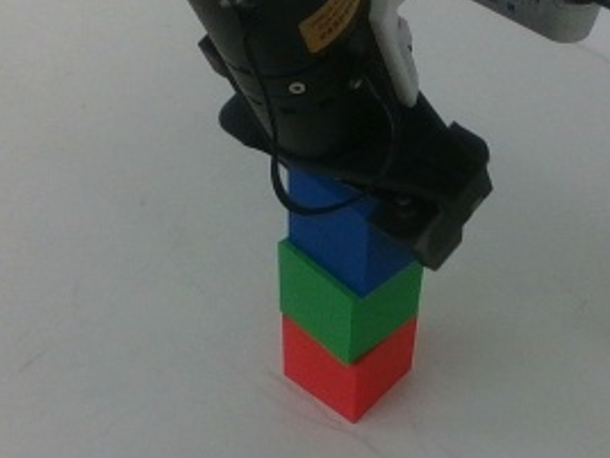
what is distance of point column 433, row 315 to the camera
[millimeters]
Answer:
588 mm
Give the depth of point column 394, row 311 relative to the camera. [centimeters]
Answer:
50.1 cm
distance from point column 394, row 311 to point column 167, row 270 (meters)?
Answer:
0.166 m
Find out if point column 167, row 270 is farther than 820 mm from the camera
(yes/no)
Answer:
no
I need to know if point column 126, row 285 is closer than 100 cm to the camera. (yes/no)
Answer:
yes
